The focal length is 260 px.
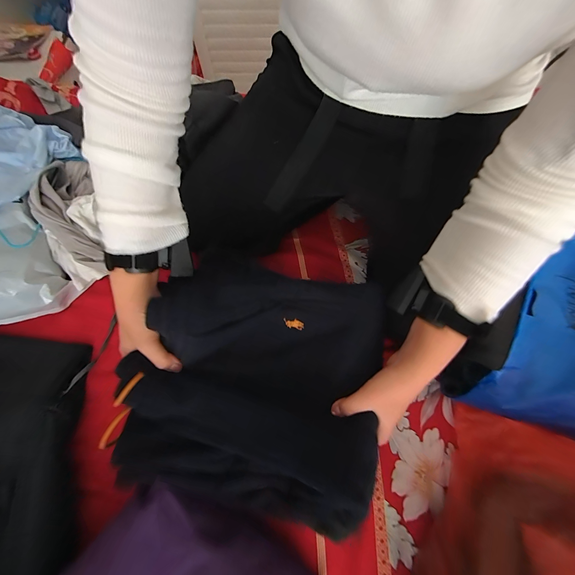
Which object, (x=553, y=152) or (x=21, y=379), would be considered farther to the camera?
(x=21, y=379)

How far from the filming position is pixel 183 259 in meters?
0.359

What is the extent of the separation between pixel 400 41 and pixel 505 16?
0.064 metres

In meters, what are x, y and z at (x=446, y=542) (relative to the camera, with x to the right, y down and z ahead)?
(0.188, 0.300, 0.310)

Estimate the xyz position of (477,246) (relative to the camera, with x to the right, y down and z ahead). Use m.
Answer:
(0.199, -0.043, 0.277)

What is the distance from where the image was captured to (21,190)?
0.450m

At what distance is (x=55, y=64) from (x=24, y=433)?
109.9 centimetres

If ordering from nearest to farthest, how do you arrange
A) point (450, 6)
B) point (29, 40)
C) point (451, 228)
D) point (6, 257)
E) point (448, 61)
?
point (450, 6), point (448, 61), point (451, 228), point (6, 257), point (29, 40)

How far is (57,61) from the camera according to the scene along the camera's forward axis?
2.768ft

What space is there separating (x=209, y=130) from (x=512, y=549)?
72.8 centimetres

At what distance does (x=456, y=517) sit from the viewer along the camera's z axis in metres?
0.326

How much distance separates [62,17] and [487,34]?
185.4cm

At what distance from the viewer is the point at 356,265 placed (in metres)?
0.545

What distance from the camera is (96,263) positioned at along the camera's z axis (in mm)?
426

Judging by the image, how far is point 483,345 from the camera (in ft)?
1.184

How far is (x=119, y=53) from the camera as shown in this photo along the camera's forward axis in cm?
22.3

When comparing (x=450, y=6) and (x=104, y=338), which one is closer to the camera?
(x=450, y=6)

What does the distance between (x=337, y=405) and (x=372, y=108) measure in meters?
0.399

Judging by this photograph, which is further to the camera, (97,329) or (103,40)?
(97,329)

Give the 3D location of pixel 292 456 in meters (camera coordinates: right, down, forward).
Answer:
(0.006, 0.201, 0.312)

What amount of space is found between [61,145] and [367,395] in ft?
2.312

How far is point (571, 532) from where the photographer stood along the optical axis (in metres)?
0.272

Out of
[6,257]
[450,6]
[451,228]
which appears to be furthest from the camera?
[6,257]
